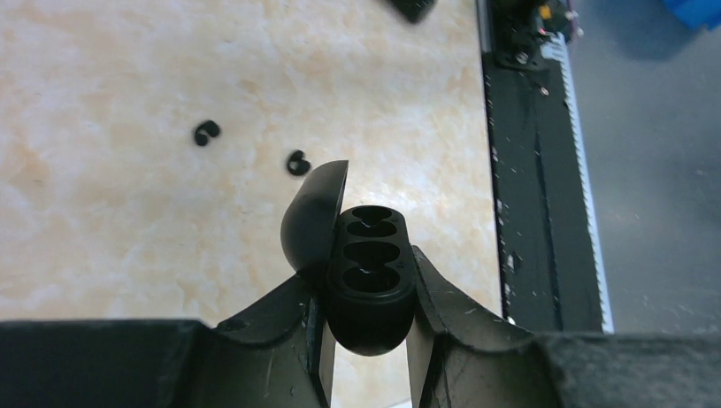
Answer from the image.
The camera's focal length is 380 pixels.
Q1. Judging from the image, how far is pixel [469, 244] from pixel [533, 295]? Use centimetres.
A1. about 8.8 centimetres

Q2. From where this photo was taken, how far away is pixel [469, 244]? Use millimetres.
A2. about 407 millimetres

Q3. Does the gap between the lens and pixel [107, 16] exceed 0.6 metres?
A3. no

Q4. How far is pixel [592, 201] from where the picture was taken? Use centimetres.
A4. about 45.3 centimetres

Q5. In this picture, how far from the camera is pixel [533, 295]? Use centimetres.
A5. about 40.4 centimetres

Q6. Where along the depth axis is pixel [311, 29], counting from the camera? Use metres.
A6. about 0.443 metres

